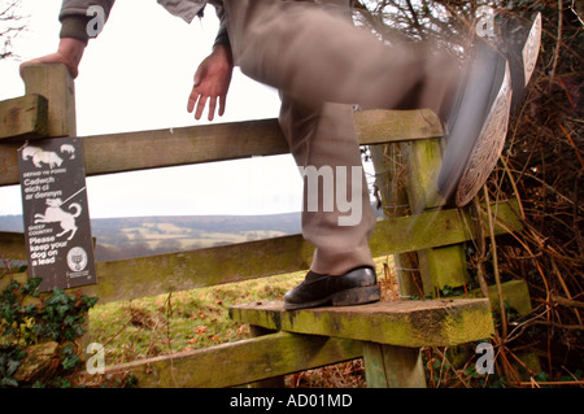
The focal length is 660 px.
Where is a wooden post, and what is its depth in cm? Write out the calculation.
Pixel: (56, 120)
Edge pixels: (48, 65), (85, 356)
Size in the image = √((85 − 48)² + (356 − 65)²) = 293 px
Physical size ≈ 88.9 cm
Depth = focal length × physical size / size in the image = 660 × 88.9 / 293 = 200.3 cm
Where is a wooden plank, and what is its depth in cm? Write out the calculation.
Pixel: (380, 322)
Edge pixels: (230, 314), (492, 325)
Size in the image = √((492 − 230)² + (325 − 314)²) = 262 px
Physical size ≈ 58.5 cm
Depth = focal length × physical size / size in the image = 660 × 58.5 / 262 = 147.4 cm
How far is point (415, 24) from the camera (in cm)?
285.9
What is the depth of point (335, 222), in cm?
176.3
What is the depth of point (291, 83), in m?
1.508
